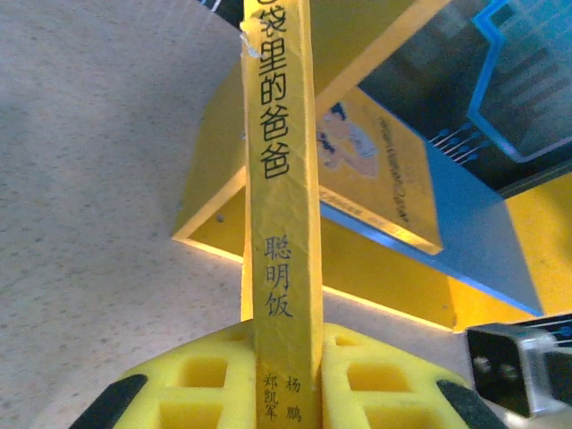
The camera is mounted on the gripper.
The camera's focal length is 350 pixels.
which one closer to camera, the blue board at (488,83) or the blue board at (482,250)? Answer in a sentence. In the depth comparison of the blue board at (488,83) and the blue board at (482,250), the closer one is the blue board at (482,250).
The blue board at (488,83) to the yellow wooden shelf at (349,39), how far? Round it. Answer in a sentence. The Euclidean distance from the blue board at (488,83) to the yellow wooden shelf at (349,39) measures 58 cm.
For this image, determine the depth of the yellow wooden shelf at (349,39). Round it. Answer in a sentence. The yellow wooden shelf at (349,39) sits 18 cm from the camera.
